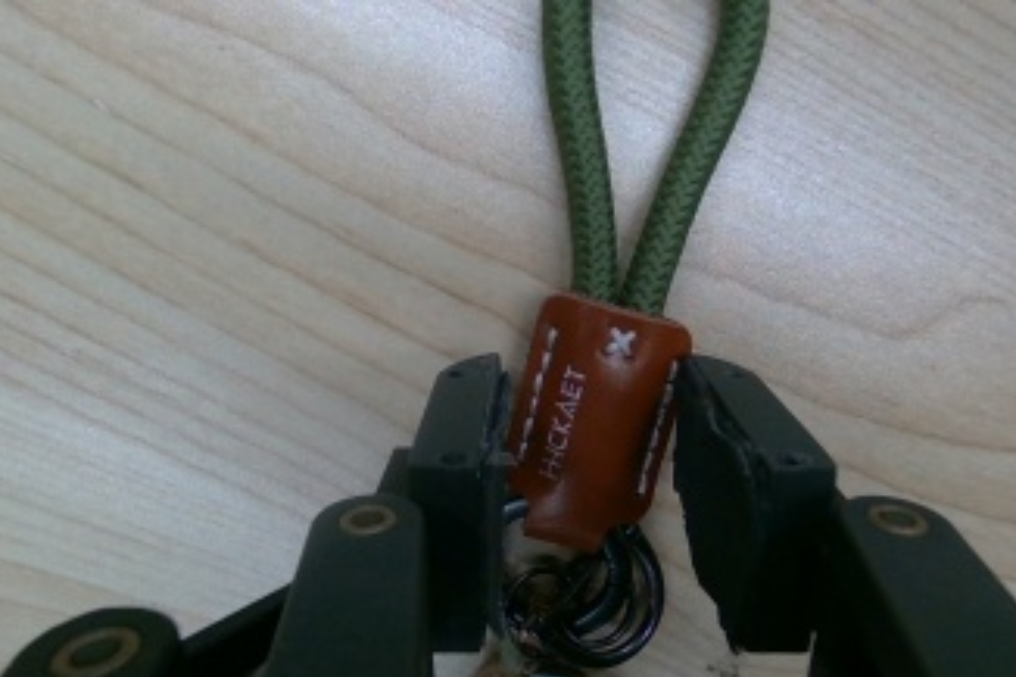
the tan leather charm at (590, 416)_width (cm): 2.0
